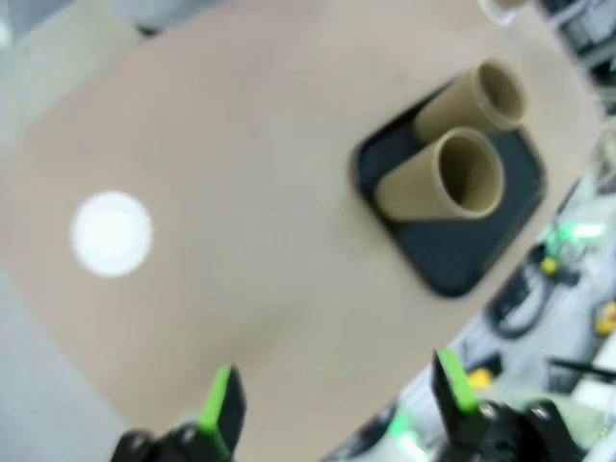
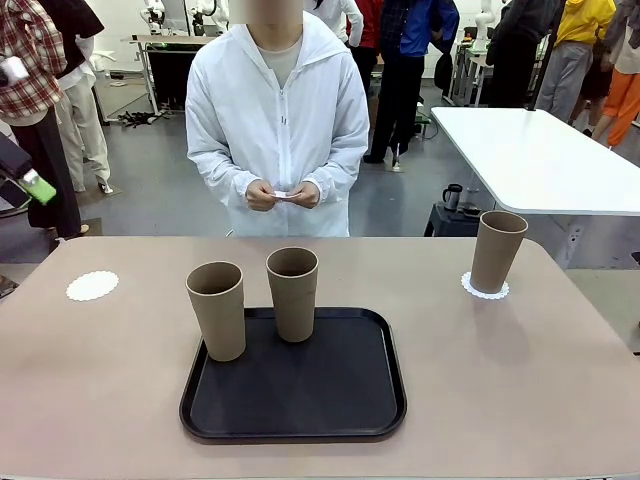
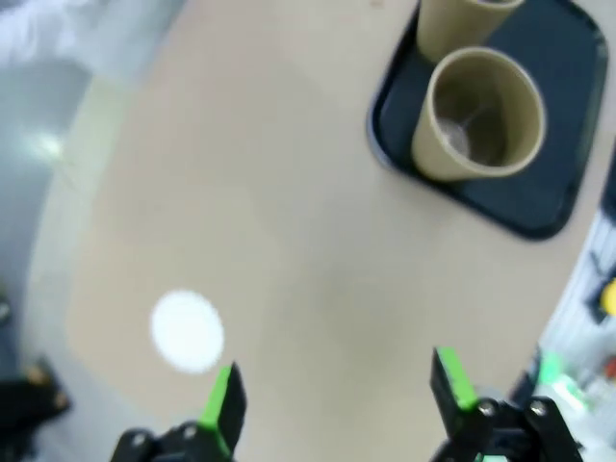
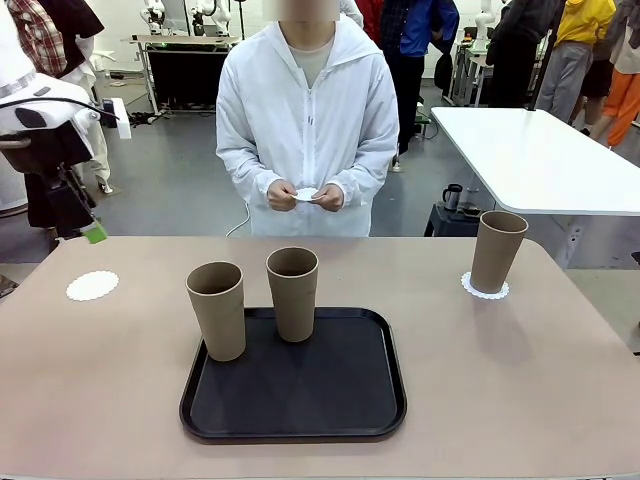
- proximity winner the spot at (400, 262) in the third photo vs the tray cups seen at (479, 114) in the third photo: The tray cups seen at (479, 114) in the third photo.
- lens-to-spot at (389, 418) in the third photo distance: 38.4 centimeters.
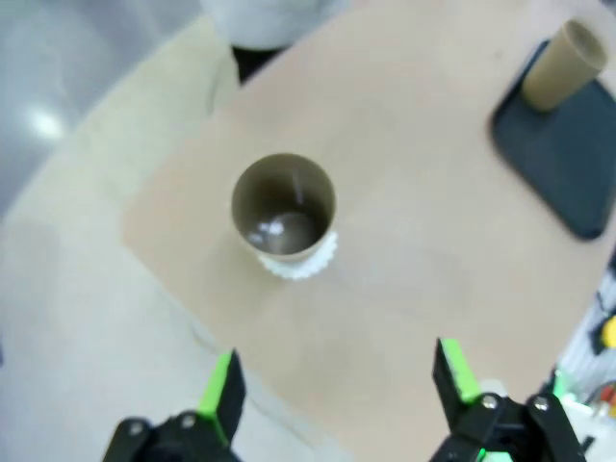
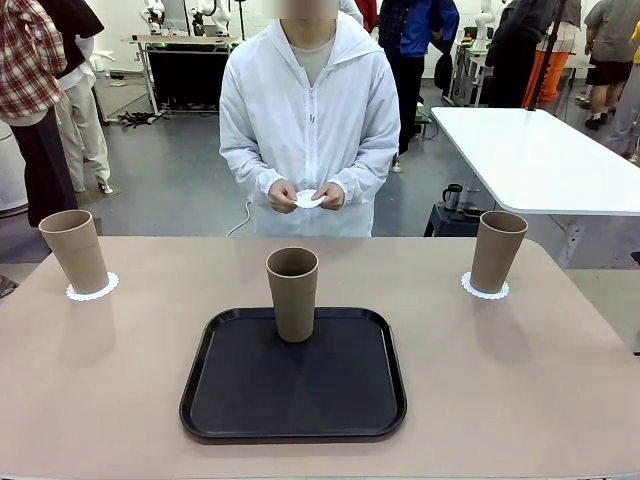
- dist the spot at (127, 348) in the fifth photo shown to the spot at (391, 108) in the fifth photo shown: 127.6 centimeters.
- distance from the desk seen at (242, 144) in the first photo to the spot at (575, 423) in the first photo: 78.2 centimeters.
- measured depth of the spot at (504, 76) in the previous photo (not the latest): 47.3 centimeters.
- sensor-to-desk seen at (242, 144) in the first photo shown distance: 41.6 centimeters.
